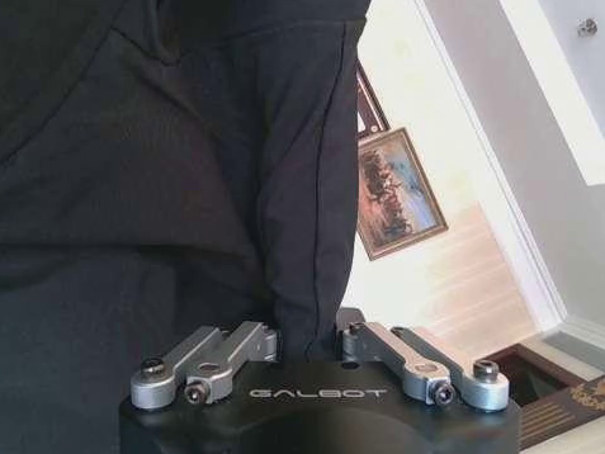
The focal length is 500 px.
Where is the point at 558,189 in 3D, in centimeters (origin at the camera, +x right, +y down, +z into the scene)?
(153.9, -22.8, 304.6)

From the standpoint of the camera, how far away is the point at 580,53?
2.50 metres

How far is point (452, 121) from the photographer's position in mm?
3710

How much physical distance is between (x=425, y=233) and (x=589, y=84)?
150.2 centimetres

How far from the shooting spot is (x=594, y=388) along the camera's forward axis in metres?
2.71

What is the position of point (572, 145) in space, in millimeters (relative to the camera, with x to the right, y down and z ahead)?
(1442, -440, 2697)

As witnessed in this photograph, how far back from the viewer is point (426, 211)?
3.70m

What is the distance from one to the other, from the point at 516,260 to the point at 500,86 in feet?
4.30

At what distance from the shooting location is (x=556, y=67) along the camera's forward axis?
2669 millimetres

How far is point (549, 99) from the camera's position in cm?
269.4

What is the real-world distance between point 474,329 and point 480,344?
0.12m

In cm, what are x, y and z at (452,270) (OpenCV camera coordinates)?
(109.5, 31.8, 372.6)

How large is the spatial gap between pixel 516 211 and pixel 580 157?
104.1 centimetres

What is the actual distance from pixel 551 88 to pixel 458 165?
109.1 centimetres

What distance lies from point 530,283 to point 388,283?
1036mm

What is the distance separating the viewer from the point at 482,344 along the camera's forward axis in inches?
147.01

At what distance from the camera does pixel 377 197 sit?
369.6 centimetres

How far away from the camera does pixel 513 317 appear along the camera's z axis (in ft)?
12.25
